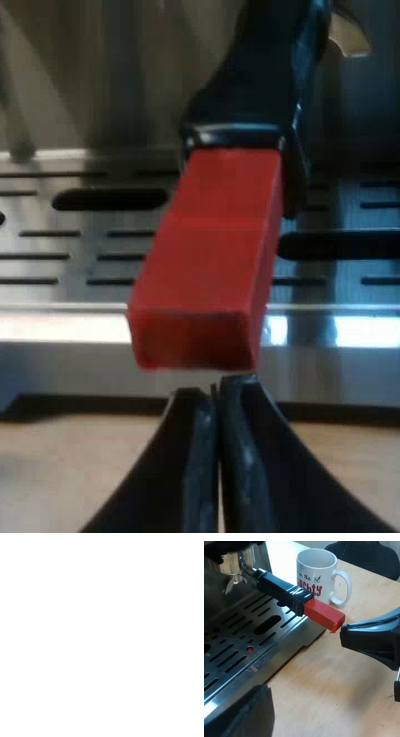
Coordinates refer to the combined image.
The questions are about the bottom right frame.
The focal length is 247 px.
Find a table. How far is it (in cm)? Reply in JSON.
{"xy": [334, 675], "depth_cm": 41.3}
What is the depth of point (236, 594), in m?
0.42
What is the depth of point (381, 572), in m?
1.02
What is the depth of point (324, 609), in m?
0.28
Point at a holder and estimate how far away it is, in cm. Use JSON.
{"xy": [241, 570], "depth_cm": 31.7}
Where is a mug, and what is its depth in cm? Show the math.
Location: (318, 573)
Edge pixels: (297, 576), (348, 576)
Size in the image = 348 - 297 = 51 px
Real size ~ 10.3 cm
Depth = focal length * real size / size in the image = 247 * 10.3 / 51 = 49.9 cm
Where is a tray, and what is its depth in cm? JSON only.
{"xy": [236, 660], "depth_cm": 34.5}
